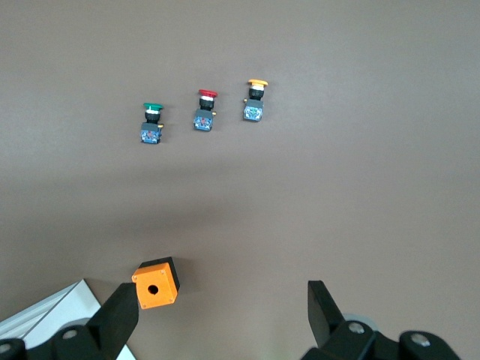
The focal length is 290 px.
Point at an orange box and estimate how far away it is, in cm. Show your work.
Position in the image: (155, 277)
Endpoints: (150, 261), (162, 305)
Size in pixels = √((162 - 150)² + (305 - 261)²) = 46 px
Physical size ≈ 9.7 cm
Distance from the camera = focal length × physical size / size in pixels = 290 × 9.7 / 46 = 61.2 cm
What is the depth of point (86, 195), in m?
0.63
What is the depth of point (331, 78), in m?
0.58
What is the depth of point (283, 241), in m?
0.65
